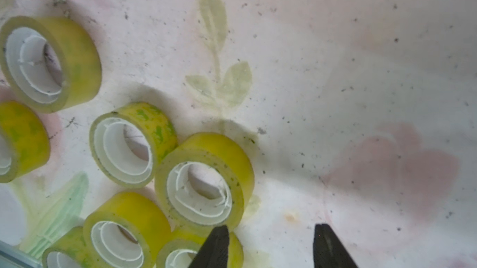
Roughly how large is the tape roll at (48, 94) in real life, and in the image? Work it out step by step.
Physical size: about 4.5 cm
Opposite edges: (49, 17), (49, 112)
Size in the image = 112 - 17 = 95 px
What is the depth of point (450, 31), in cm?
8.9
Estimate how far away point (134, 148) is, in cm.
14.0
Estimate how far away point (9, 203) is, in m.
0.184
